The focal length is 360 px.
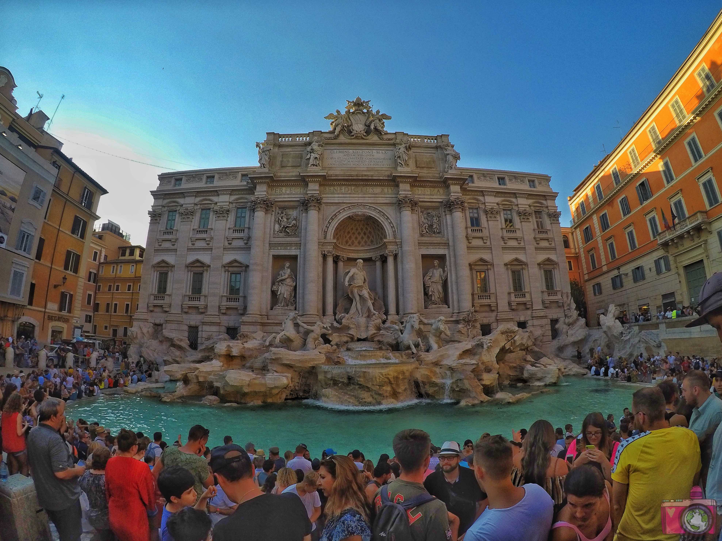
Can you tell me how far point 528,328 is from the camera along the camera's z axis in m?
21.4

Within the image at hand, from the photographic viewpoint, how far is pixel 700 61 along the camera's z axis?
18812mm

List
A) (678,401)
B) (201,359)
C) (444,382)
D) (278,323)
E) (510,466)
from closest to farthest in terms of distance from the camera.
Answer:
(510,466) → (678,401) → (444,382) → (201,359) → (278,323)

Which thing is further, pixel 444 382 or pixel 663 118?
pixel 663 118

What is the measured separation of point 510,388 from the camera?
52.0 feet

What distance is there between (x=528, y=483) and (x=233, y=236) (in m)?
23.4

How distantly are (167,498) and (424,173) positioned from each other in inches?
931

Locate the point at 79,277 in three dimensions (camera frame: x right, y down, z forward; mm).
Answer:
(-18499, 474, 23984)

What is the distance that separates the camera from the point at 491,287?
23625 mm

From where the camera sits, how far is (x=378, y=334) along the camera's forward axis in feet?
59.6

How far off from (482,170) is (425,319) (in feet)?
40.3

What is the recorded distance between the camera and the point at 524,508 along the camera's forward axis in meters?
1.80

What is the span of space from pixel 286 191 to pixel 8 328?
16.1m

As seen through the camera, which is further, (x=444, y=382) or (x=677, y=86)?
(x=677, y=86)

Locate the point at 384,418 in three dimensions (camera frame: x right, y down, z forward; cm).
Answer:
(69, 431, 1062)

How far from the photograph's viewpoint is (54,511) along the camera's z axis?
2945 millimetres

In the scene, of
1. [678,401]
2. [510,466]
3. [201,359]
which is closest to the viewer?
[510,466]

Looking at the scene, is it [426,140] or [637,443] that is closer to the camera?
[637,443]

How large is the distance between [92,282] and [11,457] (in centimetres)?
3731

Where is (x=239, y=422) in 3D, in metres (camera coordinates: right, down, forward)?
(-3.42, 4.26, 10.22)

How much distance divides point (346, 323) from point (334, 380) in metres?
5.61

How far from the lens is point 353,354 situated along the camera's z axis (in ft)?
50.3

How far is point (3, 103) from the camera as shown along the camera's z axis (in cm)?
1797
